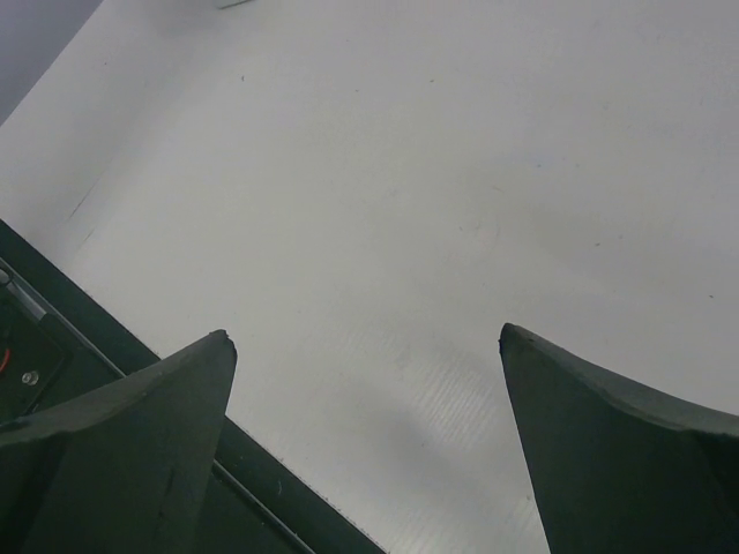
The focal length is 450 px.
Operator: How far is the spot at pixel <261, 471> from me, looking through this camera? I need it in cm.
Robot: 33.8 cm or so.
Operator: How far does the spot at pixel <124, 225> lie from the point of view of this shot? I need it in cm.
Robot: The spot at pixel <124, 225> sits about 45.3 cm away.
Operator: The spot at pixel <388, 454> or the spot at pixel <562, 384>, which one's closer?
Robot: The spot at pixel <562, 384> is in front.
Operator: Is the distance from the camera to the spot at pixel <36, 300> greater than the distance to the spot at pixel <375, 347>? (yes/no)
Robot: yes
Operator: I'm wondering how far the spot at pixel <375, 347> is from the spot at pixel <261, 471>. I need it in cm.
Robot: Somewhere around 12.7 cm.
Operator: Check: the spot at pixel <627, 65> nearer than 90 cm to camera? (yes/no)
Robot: yes
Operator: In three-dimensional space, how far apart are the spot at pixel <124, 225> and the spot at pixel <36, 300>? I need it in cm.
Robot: They're about 11.8 cm apart.
